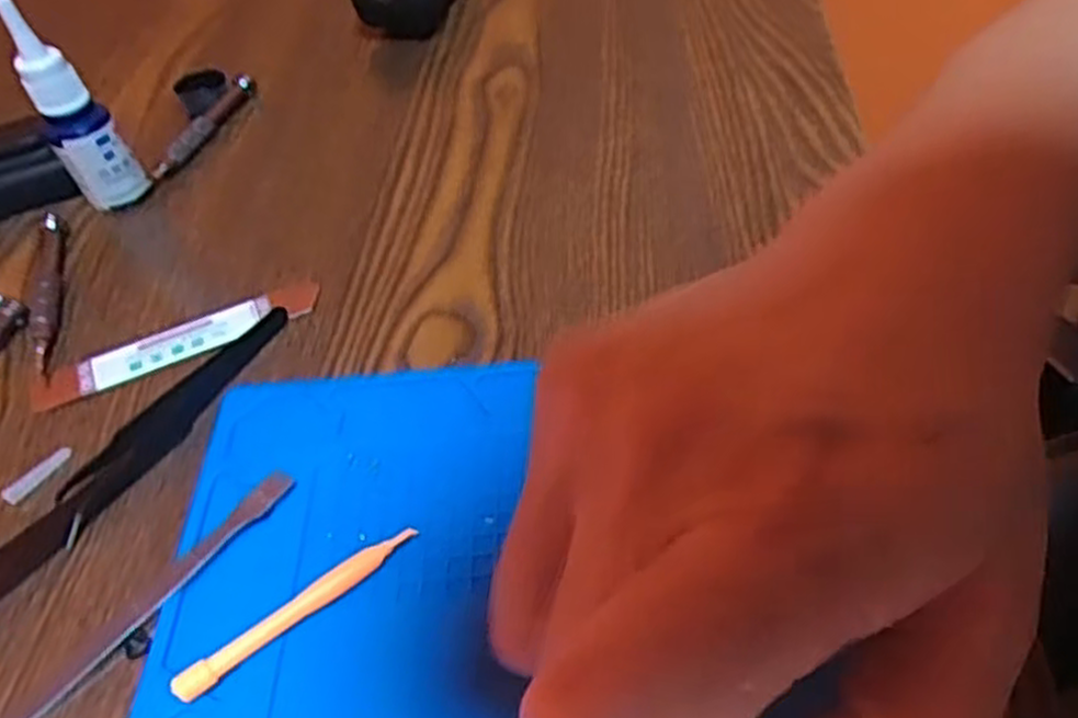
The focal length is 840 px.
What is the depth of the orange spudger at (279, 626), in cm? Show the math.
Edge pixels: (173, 696), (416, 530)
Physical size ≈ 9.2 cm
Size in the image = √((416 - 173)² + (696 - 530)²) = 294 px
Depth = focal length × physical size / size in the image = 840 × 9.2 / 294 = 26.3 cm
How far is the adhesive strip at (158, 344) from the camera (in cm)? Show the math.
Edge pixels: (30, 400), (320, 290)
Physical size ≈ 12.8 cm
Size in the image = √((320 - 30)² + (400 - 290)²) = 310 px
Depth = focal length × physical size / size in the image = 840 × 12.8 / 310 = 34.7 cm
